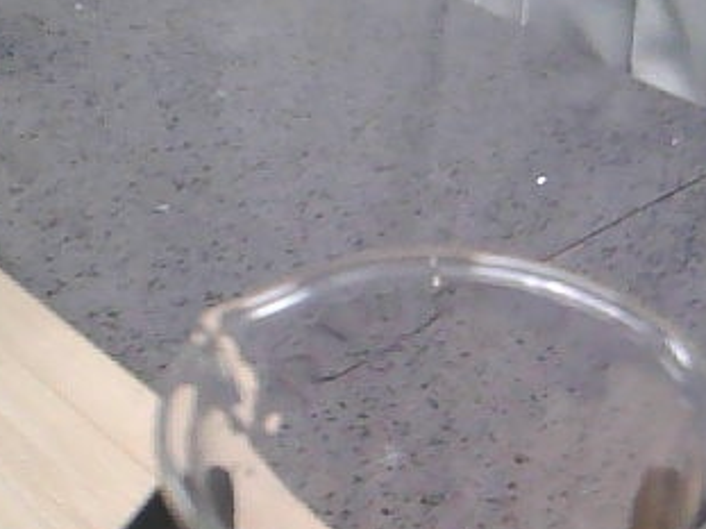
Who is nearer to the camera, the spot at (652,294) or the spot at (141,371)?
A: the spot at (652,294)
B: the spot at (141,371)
B
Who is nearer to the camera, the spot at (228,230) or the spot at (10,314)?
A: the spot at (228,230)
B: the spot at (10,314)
B
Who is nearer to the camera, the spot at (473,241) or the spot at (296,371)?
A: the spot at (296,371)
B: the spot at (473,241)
A
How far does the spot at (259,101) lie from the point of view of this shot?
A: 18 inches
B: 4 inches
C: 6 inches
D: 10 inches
A
